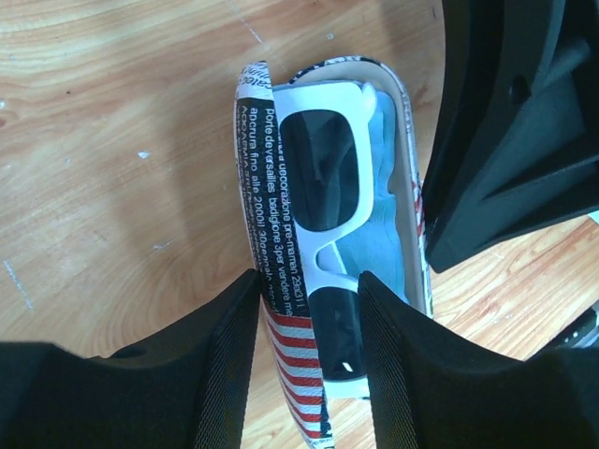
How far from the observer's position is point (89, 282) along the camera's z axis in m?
0.171

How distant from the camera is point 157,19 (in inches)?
6.55

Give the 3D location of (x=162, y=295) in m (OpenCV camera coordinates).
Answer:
(-0.062, 0.032, 0.183)

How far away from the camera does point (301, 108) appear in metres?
0.151

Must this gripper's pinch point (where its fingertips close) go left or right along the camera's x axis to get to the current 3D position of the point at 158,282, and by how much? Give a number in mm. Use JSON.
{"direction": "left", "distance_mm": 66}

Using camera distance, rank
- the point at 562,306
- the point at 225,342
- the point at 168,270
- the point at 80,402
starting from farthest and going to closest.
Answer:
1. the point at 562,306
2. the point at 168,270
3. the point at 225,342
4. the point at 80,402

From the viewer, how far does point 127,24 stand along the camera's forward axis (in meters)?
0.163

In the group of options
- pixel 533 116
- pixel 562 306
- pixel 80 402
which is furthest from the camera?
pixel 562 306

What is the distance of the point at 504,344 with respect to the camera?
273 millimetres

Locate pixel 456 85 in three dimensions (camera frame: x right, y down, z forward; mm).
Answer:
(61, -54, 155)

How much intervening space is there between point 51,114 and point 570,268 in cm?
33.1

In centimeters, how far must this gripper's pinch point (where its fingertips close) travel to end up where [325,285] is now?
0.7

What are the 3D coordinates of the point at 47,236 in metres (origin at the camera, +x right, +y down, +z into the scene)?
(-0.101, 0.005, 0.163)

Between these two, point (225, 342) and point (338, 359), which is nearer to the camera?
point (225, 342)

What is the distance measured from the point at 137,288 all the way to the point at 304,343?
0.081m

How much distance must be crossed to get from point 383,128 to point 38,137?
0.133 meters

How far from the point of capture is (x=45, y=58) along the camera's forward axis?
15.4 centimetres

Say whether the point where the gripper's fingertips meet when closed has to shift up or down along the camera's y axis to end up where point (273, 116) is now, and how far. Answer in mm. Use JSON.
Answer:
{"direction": "up", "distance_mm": 55}

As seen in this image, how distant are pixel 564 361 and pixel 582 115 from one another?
14.0cm

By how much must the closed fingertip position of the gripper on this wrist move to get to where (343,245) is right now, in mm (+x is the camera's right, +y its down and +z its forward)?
(14, -12, 6)

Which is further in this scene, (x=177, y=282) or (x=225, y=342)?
(x=177, y=282)

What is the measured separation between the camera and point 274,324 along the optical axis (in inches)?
5.75

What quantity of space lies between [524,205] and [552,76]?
0.183 feet

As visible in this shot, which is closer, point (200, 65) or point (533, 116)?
point (533, 116)

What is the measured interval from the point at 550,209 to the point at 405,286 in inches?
2.57

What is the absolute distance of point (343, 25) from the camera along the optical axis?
19.7 cm

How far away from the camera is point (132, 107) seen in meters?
0.167
